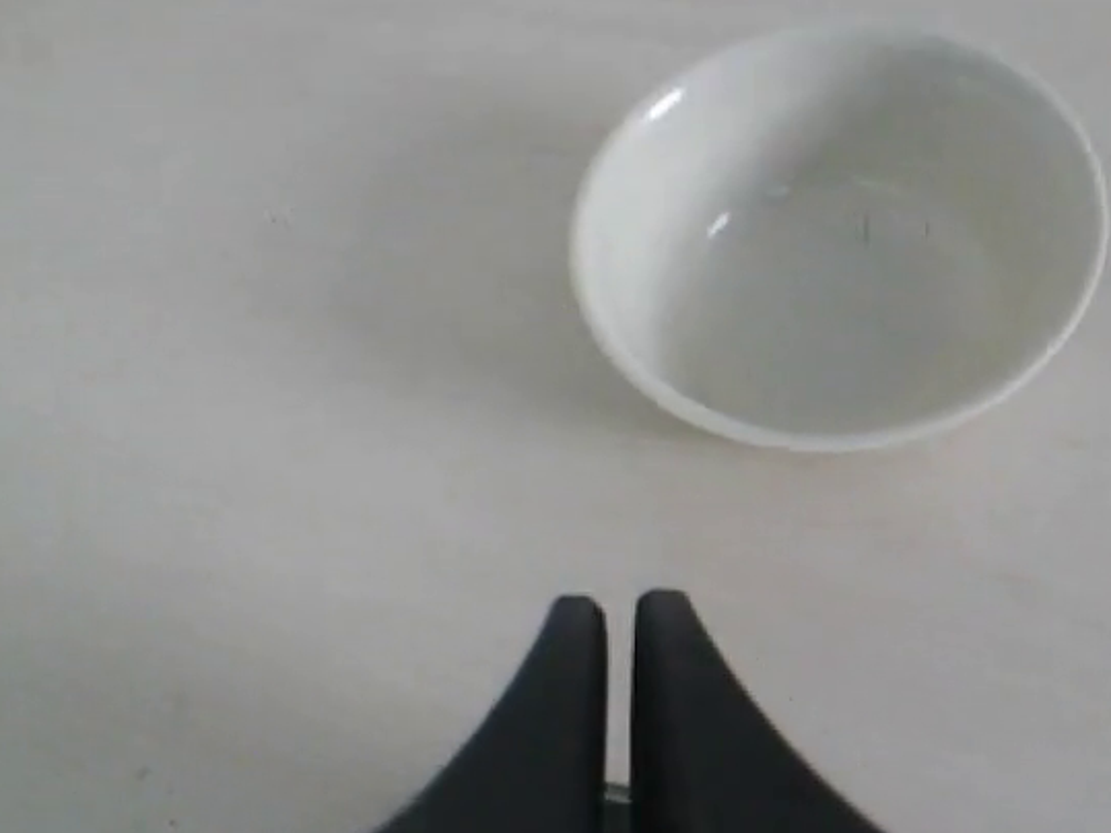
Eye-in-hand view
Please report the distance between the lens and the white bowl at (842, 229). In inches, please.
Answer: 12.4 inches
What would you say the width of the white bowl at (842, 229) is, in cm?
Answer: 12.8 centimetres
